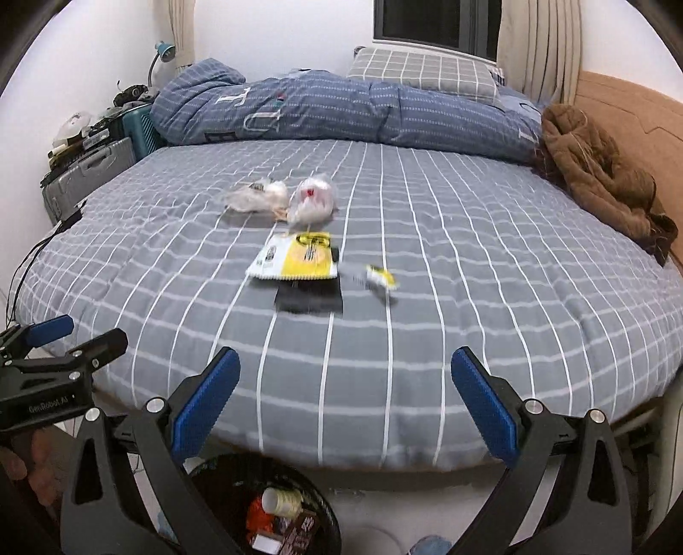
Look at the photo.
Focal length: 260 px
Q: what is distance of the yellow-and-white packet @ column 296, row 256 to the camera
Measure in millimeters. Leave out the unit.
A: 265
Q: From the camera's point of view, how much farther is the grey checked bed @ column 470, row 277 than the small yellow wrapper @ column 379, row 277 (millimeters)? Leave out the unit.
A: 43
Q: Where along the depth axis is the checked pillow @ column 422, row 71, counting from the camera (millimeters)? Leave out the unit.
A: 765
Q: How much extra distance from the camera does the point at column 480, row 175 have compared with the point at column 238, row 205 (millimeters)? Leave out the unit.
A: 262
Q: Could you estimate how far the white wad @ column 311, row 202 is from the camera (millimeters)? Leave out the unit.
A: 321
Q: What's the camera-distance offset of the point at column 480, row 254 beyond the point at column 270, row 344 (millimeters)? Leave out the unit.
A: 117
